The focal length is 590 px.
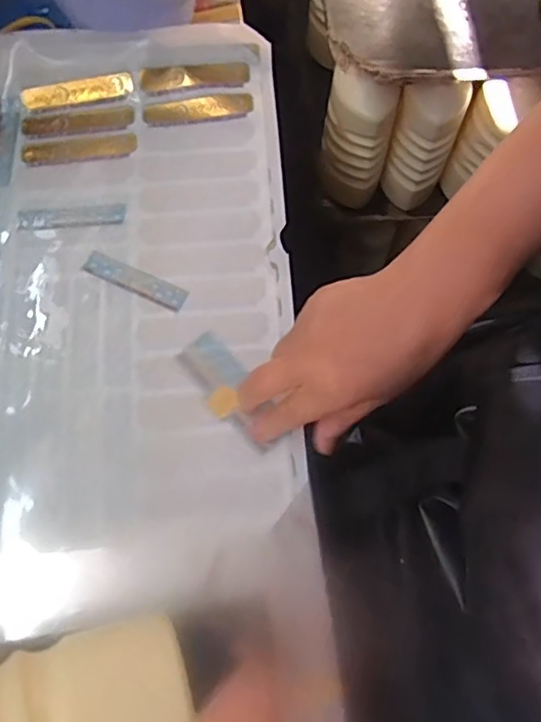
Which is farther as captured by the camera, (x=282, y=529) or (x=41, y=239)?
(x=41, y=239)

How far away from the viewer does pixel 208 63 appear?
494mm

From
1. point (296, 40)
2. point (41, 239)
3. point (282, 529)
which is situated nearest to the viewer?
point (282, 529)

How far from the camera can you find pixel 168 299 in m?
0.448

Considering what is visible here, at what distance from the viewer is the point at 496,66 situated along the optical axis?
0.480m

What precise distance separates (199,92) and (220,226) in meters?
0.127

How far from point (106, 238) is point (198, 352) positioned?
0.122 meters

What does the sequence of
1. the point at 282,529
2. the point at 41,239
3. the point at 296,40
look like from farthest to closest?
the point at 296,40
the point at 41,239
the point at 282,529

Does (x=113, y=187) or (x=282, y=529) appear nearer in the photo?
(x=282, y=529)

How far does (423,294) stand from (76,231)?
276mm

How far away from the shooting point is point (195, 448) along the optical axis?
42.1cm

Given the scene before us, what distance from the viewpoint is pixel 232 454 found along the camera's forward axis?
1.371ft

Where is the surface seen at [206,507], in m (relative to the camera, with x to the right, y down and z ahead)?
(-0.043, 0.097, 0.413)

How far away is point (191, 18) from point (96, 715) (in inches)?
20.79

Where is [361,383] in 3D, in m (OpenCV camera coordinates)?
(0.056, 0.012, 0.360)

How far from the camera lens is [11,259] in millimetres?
462

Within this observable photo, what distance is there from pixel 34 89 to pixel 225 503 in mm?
383

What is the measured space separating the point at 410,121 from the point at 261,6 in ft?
1.969

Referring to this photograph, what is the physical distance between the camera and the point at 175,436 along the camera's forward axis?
0.422m

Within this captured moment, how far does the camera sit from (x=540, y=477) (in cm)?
25.6

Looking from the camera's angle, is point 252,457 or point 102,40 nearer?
point 252,457

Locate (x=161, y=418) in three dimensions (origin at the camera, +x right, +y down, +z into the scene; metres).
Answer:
(-0.076, 0.039, 0.425)

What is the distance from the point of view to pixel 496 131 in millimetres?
613
